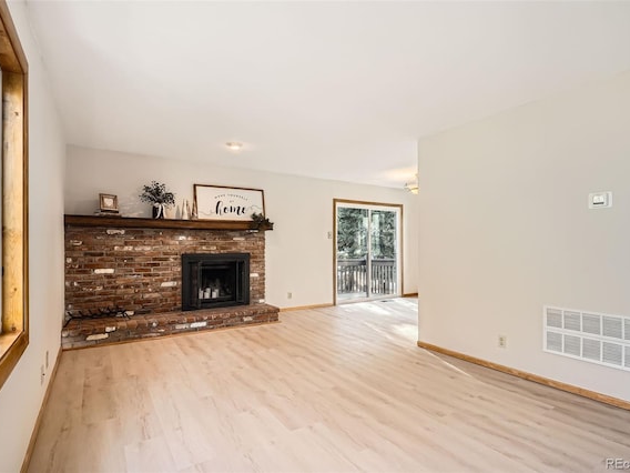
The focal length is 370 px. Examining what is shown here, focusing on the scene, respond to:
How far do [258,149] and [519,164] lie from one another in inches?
119

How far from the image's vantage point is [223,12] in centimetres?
204

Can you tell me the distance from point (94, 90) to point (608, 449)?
4.33m

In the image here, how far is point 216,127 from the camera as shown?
12.9 feet

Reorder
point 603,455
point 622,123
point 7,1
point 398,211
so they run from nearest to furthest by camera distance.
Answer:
point 7,1 < point 603,455 < point 622,123 < point 398,211

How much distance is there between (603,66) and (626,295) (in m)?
1.63

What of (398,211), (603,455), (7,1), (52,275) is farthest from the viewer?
(398,211)

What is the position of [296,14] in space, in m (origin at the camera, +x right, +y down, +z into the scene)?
(-0.10, -1.21, 2.05)

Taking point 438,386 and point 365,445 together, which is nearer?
point 365,445

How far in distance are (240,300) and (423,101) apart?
397 cm

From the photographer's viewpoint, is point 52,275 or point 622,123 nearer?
point 622,123

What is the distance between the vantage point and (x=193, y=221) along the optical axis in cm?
521

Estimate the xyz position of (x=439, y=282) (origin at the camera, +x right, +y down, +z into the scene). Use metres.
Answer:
(1.36, 0.50, 4.03)

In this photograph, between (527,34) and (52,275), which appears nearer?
(527,34)

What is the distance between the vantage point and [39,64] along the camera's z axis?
2477 mm

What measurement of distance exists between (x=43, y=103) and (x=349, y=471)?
3.09 meters

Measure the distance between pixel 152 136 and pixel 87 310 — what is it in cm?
232

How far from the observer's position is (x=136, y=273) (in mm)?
5013

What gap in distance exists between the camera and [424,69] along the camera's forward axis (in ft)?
8.62

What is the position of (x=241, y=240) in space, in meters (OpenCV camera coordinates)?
(-1.15, 0.06, 5.88)

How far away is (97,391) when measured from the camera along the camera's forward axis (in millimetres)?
2993

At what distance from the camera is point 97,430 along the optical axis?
93.3 inches

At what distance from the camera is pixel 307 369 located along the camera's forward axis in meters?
3.50
